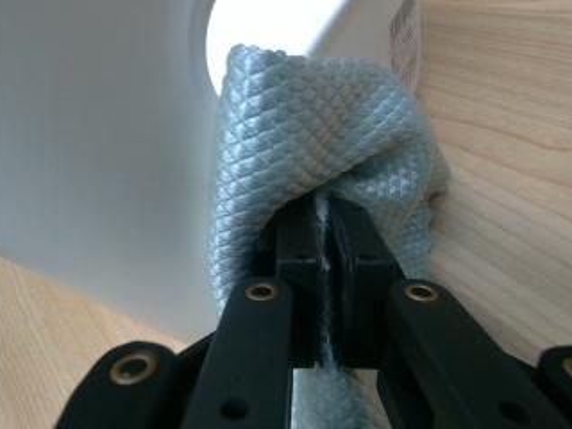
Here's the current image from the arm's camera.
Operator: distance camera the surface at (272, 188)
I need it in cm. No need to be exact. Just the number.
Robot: 9
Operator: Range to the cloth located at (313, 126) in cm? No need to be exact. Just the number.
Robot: 9
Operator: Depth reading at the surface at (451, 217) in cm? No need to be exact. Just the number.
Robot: 15
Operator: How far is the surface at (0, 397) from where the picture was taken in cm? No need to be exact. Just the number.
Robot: 18
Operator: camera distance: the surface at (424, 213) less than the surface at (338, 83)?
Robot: no
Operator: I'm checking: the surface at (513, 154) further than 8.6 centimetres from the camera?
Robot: yes
